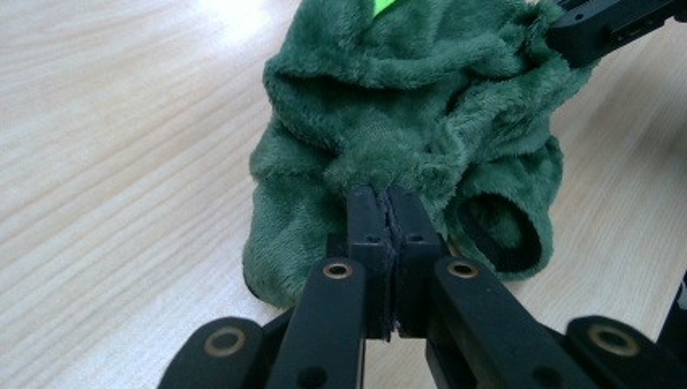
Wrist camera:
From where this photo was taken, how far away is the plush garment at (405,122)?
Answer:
13.6 centimetres
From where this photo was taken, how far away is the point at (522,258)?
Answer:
16.3 centimetres
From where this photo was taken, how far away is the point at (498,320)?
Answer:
5.6 centimetres
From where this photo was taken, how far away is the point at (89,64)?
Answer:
20.5 centimetres
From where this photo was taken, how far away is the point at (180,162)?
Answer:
18.4 centimetres
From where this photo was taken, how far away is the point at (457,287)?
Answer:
6.4 centimetres
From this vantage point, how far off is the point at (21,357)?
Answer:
13.9 centimetres
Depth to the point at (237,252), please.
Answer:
16.8 centimetres
